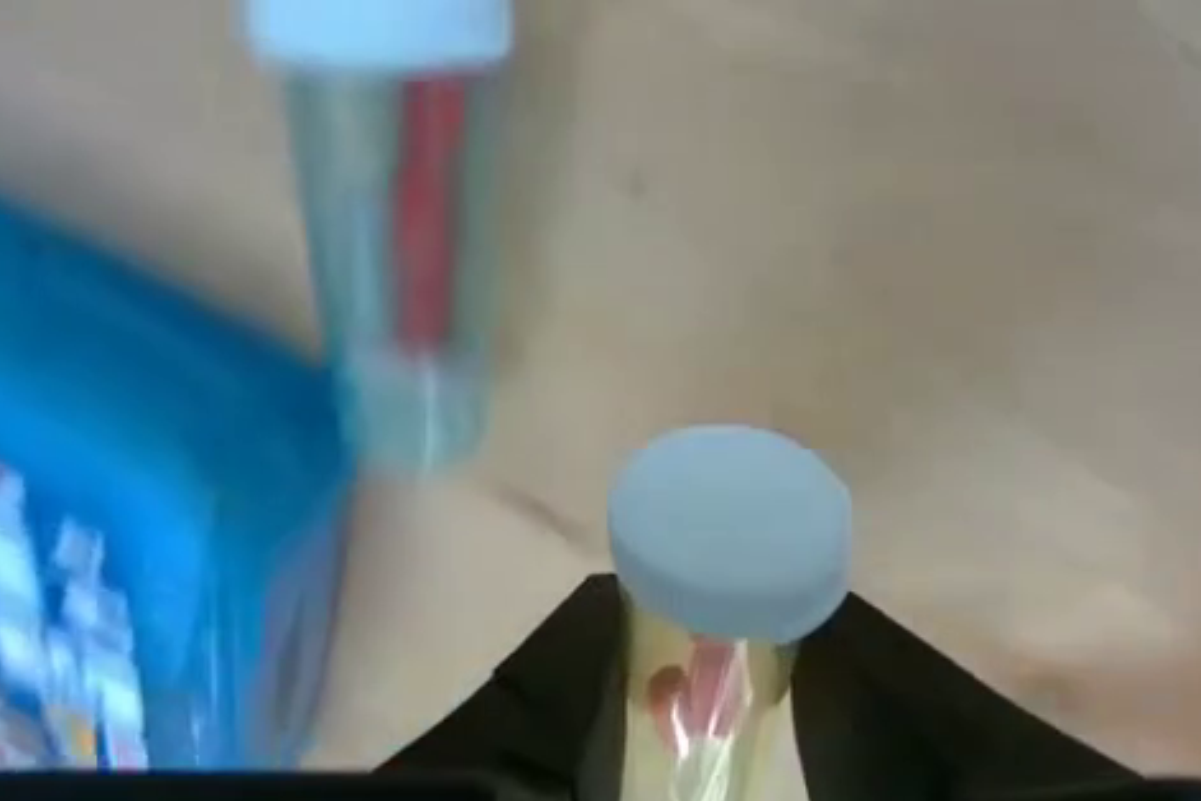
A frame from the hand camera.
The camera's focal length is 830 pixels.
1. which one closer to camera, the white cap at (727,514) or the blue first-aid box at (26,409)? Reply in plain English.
Of the white cap at (727,514) and the blue first-aid box at (26,409), the camera is closer to the white cap.
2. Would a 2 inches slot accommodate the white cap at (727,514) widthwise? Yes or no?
Yes
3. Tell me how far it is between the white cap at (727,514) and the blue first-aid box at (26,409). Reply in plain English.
The distance of the white cap at (727,514) from the blue first-aid box at (26,409) is about 11.7 centimeters.
